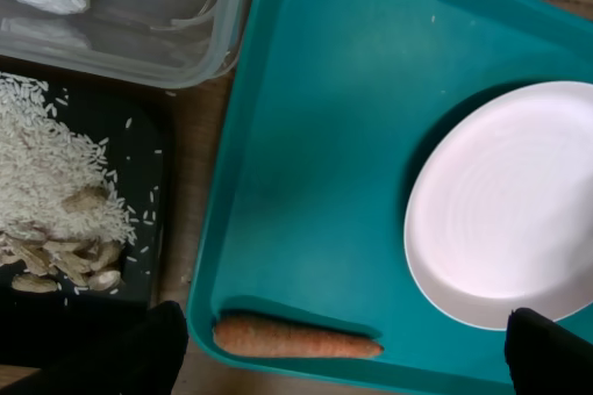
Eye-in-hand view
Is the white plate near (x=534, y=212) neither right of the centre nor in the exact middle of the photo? no
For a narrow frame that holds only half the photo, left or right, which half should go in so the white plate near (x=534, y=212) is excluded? left
